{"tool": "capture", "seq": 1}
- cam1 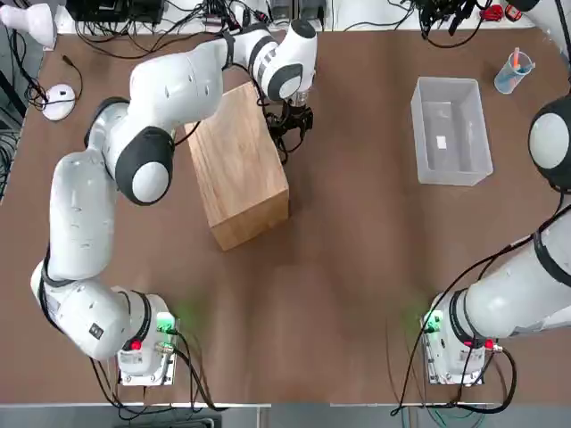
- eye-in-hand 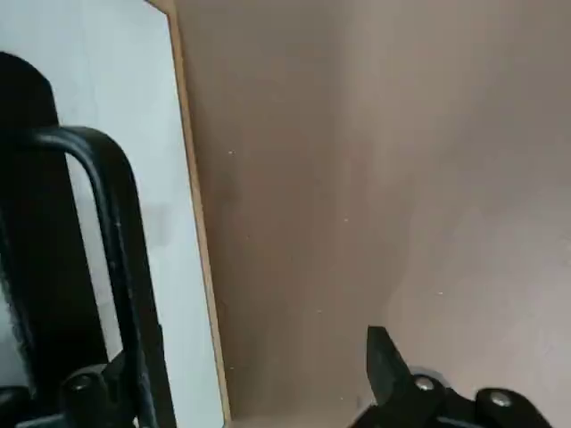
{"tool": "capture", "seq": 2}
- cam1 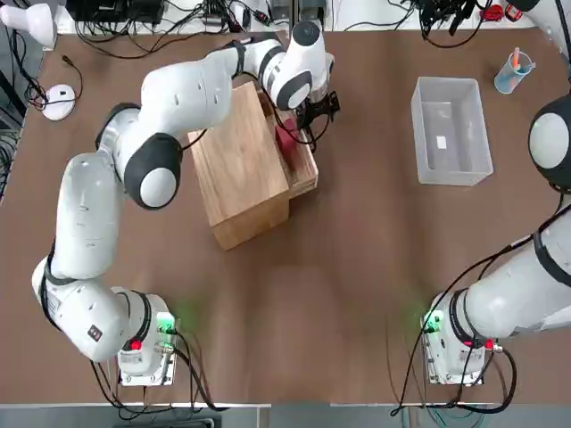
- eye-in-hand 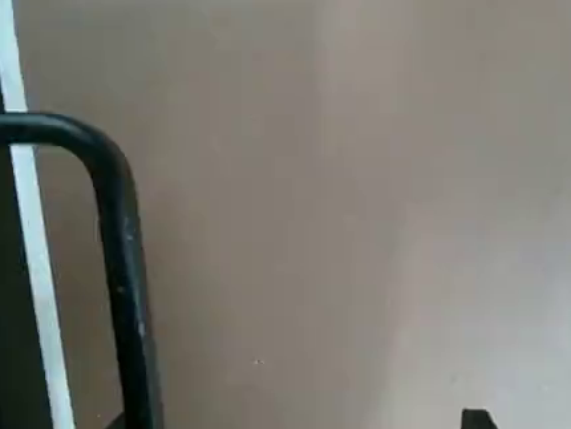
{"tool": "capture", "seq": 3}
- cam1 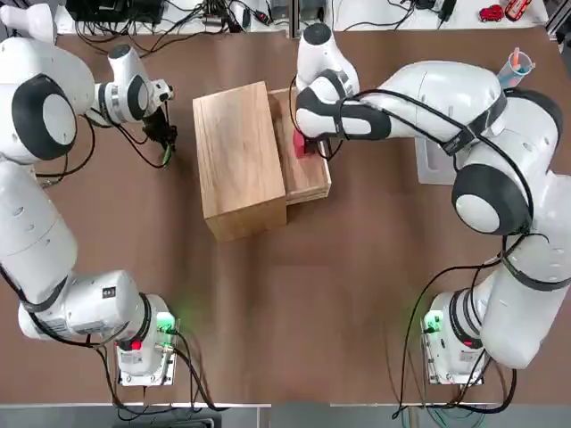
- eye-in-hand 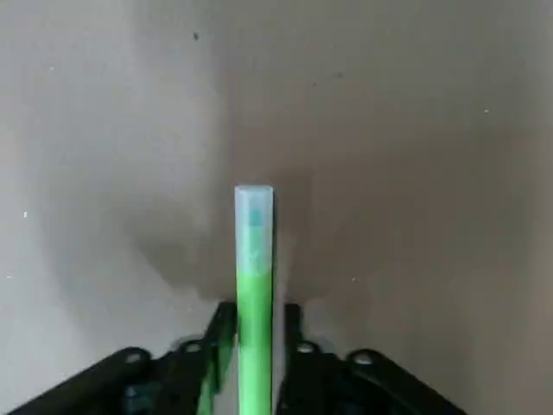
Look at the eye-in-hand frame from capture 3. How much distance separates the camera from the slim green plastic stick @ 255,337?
Roughly 14 cm.
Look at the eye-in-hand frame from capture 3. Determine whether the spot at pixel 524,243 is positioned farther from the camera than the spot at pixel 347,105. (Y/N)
Y.
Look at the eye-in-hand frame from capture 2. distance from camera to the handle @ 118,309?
Roughly 12 cm.
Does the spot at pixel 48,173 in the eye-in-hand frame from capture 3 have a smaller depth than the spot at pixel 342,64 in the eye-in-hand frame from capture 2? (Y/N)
Y.
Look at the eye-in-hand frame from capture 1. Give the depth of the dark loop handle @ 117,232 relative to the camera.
Roughly 9 cm.
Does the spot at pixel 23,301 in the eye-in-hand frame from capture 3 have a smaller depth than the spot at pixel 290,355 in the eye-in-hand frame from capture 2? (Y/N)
Y.
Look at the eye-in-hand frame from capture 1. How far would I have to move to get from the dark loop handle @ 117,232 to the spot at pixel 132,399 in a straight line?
Roughly 6 cm.
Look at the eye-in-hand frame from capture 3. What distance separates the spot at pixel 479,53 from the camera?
Roughly 13 cm.
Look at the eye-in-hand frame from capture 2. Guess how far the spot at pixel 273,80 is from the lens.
Roughly 27 cm.
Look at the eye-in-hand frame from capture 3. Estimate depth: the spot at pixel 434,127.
Roughly 13 cm.
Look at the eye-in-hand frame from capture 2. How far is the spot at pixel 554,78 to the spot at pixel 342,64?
Roughly 12 cm.
